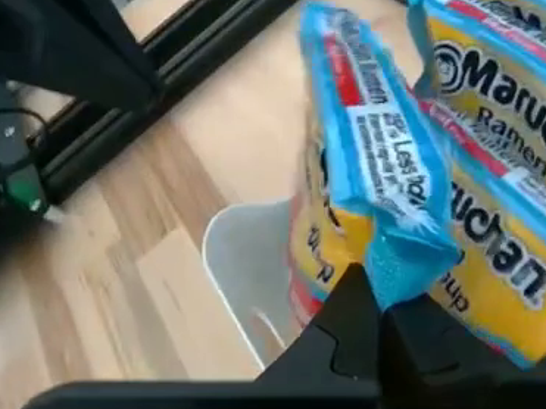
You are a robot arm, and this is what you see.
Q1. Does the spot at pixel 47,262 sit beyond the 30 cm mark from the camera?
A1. Yes.

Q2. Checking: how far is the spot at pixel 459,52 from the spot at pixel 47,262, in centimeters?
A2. 34.1 cm.

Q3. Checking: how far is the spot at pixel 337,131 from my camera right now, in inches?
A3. 4.1 in.

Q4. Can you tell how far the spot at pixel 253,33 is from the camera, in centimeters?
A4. 40.2 cm.

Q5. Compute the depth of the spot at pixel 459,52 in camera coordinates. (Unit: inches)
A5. 7.3 in.

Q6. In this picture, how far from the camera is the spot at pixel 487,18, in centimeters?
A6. 18.2 cm.

